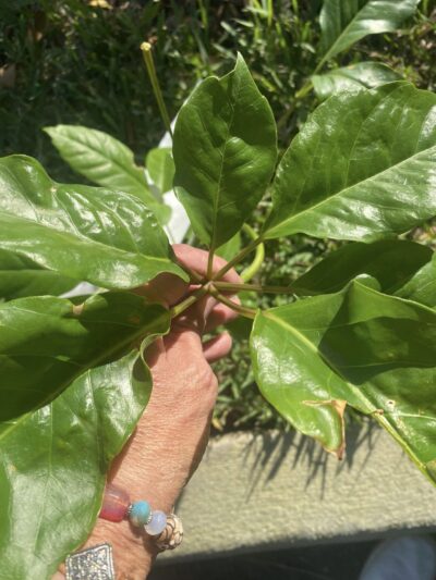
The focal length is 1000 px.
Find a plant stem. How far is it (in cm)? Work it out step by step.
Location: (156, 85)
Edges: (144, 42), (171, 138)
Size in pixels = √((171 - 144)² + (138 - 42)²) = 100 px
True size ≈ 7.2 cm
Depth = focal length × true size / size in pixels = 1000 × 7.2 / 100 = 72.0 cm
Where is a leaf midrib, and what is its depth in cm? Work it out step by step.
Location: (349, 384)
Edges: (270, 310), (427, 476)
Size in pixels = √((427 - 270)² + (476 - 310)²) = 228 px
True size ≈ 14.2 cm
Depth = focal length × true size / size in pixels = 1000 × 14.2 / 228 = 62.3 cm
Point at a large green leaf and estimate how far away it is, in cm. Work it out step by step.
Location: (223, 153)
Edges: (213, 247), (239, 56)
Size in pixels = √((239 - 213)² + (247 - 56)²) = 193 px
True size ≈ 13.0 cm
Depth = focal length × true size / size in pixels = 1000 × 13.0 / 193 = 67.4 cm
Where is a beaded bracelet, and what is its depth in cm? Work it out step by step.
Location: (142, 517)
Edges: (104, 497), (181, 539)
Size in pixels = √((181 - 104)² + (539 - 497)²) = 88 px
True size ≈ 6.5 cm
Depth = focal length × true size / size in pixels = 1000 × 6.5 / 88 = 73.9 cm
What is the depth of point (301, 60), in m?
1.09
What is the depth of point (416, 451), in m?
0.59
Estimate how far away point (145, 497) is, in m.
0.76
